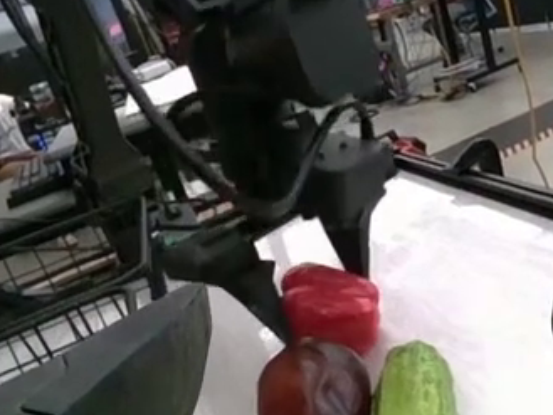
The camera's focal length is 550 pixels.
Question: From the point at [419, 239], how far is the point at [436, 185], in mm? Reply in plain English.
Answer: Best guess: 145 millimetres.

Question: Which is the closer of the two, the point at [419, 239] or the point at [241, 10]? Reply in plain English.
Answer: The point at [241, 10], by the look of it.

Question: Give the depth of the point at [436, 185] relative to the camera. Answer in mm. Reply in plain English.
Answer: Roughly 671 millimetres.

